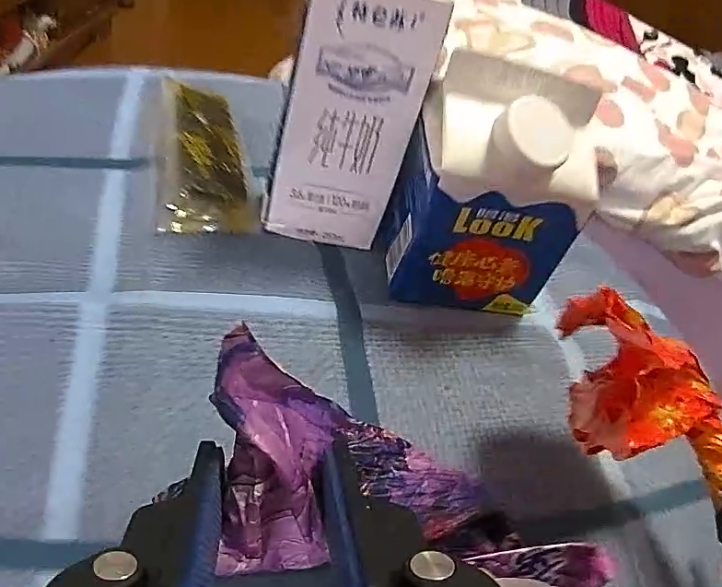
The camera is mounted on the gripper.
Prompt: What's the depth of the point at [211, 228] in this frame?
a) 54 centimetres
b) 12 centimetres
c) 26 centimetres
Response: c

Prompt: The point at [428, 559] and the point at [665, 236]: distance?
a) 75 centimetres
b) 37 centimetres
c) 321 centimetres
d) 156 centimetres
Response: a

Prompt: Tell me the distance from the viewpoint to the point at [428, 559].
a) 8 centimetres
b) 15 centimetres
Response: a

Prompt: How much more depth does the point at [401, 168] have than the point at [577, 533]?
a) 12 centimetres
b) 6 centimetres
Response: b

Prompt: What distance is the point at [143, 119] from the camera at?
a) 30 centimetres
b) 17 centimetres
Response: a

